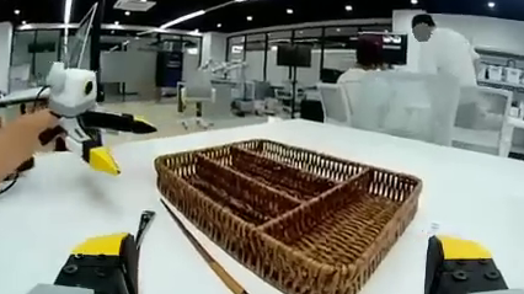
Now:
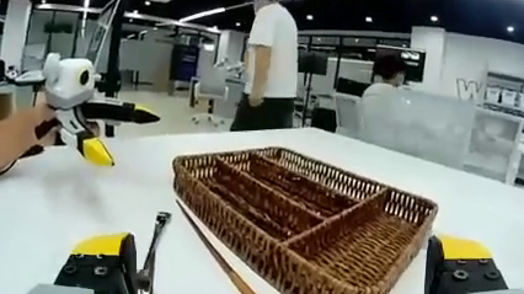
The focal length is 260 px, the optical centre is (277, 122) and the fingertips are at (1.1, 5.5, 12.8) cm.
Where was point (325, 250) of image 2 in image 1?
[307, 234]
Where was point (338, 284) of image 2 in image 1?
[314, 264]
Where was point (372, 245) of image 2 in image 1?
[356, 226]
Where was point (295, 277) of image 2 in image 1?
[273, 261]
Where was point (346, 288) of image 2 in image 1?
[321, 268]
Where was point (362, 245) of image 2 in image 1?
[345, 227]
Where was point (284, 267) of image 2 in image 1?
[261, 252]
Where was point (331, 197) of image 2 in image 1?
[312, 182]
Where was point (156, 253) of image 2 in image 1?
[140, 249]
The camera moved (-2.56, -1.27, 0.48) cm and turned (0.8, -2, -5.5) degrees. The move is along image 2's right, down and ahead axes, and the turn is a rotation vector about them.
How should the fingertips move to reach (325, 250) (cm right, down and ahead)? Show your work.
Same point in image 1: (307, 234)
Lens distortion: too large to triangulate
Depth by eye ≈ 27.9 cm
Right of the camera ≈ 5.7 cm
Down from the camera ≈ 15.2 cm
From the fingertips = (right, down, depth) − fingertips = (5.7, 15.2, 27.9) − (1.1, 5.5, 12.8) = (4.6, 9.7, 15.1) cm
Would closing now pinch that exact spot? no
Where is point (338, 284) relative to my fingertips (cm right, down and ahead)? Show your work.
Same point in image 1: (314, 264)
Lens distortion: too large to triangulate
Depth by eye ≈ 17.0 cm
Right of the camera ≈ 4.8 cm
Down from the camera ≈ 12.7 cm
From the fingertips = (right, down, depth) − fingertips = (4.8, 12.7, 17.0) − (1.1, 5.5, 12.8) = (3.7, 7.2, 4.2) cm
Would closing now pinch that exact spot? no
